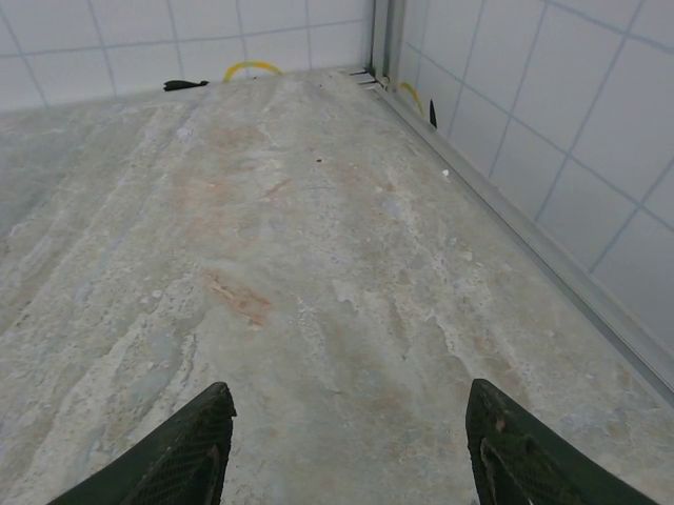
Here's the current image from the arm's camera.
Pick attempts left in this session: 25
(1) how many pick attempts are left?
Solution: 25 pick attempts
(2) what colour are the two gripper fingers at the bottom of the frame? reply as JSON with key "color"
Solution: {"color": "black"}
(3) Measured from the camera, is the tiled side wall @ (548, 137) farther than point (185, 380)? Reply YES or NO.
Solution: YES
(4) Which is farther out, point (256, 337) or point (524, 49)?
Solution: point (524, 49)
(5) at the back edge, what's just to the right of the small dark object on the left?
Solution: A curved yellow strip is to the right of it.
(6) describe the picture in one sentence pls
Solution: Two gripper fingers reach over a mostly bare, stone-patterned surface with white tiled panels at the back and right and a curved yellow strip near the back edge.
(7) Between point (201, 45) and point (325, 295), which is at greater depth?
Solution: point (201, 45)
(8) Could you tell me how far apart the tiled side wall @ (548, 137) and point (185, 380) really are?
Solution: 31.8 centimetres
